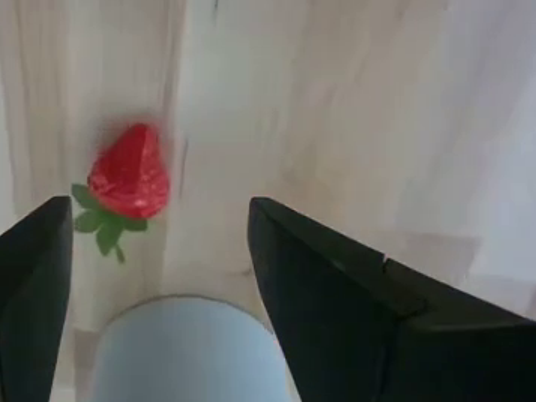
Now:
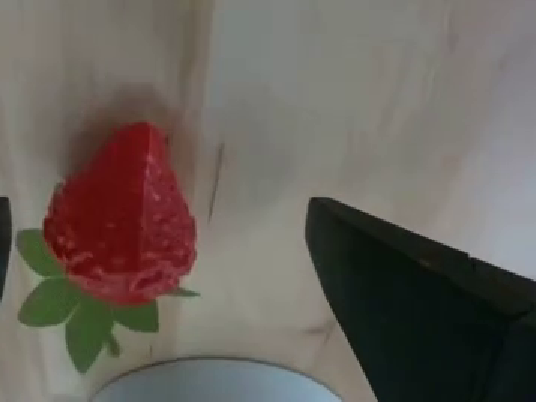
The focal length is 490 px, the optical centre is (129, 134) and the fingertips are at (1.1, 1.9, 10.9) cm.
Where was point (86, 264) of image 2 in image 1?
[110, 191]
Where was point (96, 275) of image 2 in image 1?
[115, 196]
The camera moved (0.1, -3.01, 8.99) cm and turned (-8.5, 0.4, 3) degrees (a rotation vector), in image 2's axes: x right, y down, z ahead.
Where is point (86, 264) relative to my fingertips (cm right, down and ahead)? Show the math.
Match in image 1: (110, 191)
Lens distortion: small
With the camera's turn undone = (110, 191) rotated by (8.5, -0.4, -3) degrees = (108, 119)
Parallax in y = 119 - 264 = -145 px
Pixels from centre = 119 - 134 = -15 px
Depth = (focal length · move down - pixels from centre · move ahead) / parallax = (490 · (-3.01) - (-15) · 8.99) / (-145) = (-1474.9 - (-134.85)) / (-145) = -1340.05 / (-145) = 9.2 cm
Right of the camera = (x - centre x) · depth / focal length = (86 - 129) · 9.2 / 490 = -0.8 cm
Down from the camera = (y - centre y) · depth / focal length = (264 - 134) · 9.2 / 490 = 2.4 cm
Offset = (right, down, depth) - fingertips = (-0.8, 2.4, 9.2) - (1.1, 1.9, 10.9) = (-1.9, 0.5, -1.7) cm
Between the fingers? yes
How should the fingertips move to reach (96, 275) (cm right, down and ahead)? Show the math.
Match in image 1: (115, 196)
Lens distortion: small
With the camera's turn undone = (115, 196) rotated by (8.5, -0.4, -3) degrees = (113, 124)
Parallax in y = 124 - 275 = -151 px
Pixels from centre = 124 - 134 = -10 px
Depth = (focal length · move down - pixels from centre · move ahead) / parallax = (490 · (-3.01) - (-10) · 8.99) / (-151) = (-1474.9 - (-89.9)) / (-151) = -1385 / (-151) = 9.2 cm
Right of the camera = (x - centre x) · depth / focal length = (96 - 129) · 9.2 / 490 = -0.6 cm
Down from the camera = (y - centre y) · depth / focal length = (275 - 134) · 9.2 / 490 = 2.6 cm
Offset = (right, down, depth) - fingertips = (-0.6, 2.6, 9.2) - (1.1, 1.9, 10.9) = (-1.7, 0.7, -1.7) cm
Between the fingers? yes
